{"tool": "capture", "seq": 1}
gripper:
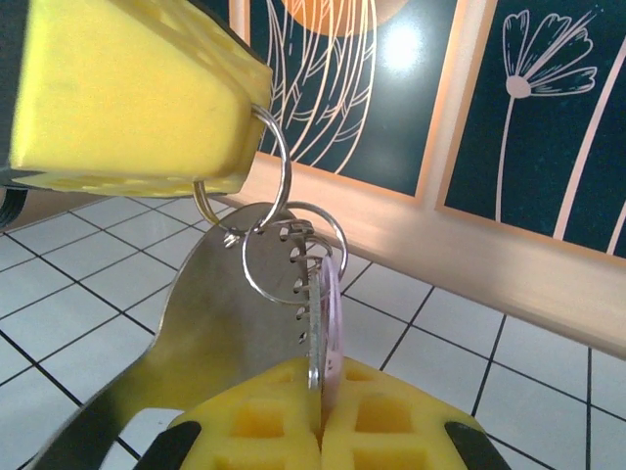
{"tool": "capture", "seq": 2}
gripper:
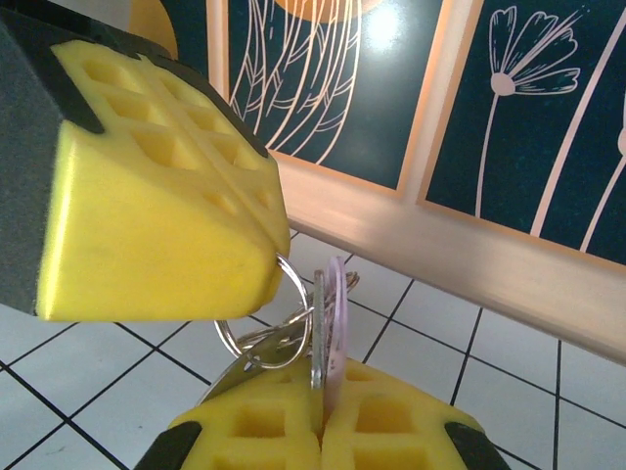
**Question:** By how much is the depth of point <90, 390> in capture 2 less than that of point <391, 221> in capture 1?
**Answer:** 21.9 centimetres.

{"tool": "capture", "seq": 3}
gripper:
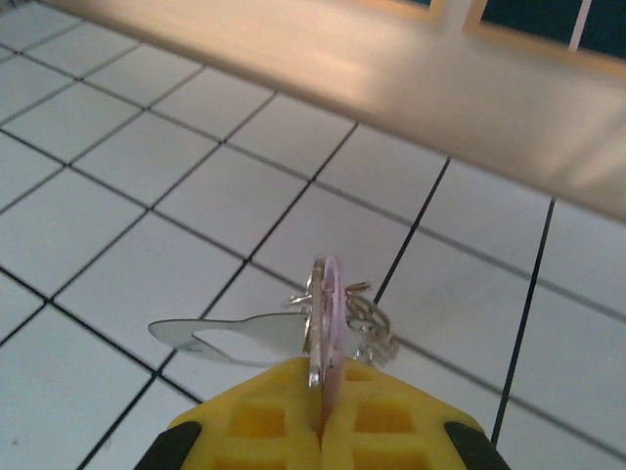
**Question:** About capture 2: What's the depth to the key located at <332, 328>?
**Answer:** ~6.9 centimetres.

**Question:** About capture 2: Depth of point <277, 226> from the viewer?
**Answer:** ~7.5 centimetres.

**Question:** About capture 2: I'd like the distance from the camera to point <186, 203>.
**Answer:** ~6.2 centimetres.

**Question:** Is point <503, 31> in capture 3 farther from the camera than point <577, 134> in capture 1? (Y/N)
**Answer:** N.

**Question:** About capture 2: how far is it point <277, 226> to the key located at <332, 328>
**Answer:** ~2.2 centimetres.

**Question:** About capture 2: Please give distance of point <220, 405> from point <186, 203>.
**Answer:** ~3.6 centimetres.

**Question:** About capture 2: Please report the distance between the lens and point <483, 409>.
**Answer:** ~40.0 centimetres.

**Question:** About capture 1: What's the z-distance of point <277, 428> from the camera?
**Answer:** ~7.2 centimetres.

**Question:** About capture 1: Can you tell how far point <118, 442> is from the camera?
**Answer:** ~33.6 centimetres.

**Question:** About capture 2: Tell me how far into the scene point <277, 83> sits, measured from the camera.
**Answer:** ~57.7 centimetres.

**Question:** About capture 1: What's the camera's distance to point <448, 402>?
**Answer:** ~39.4 centimetres.

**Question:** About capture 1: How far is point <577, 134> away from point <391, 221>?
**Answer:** ~25.7 centimetres.

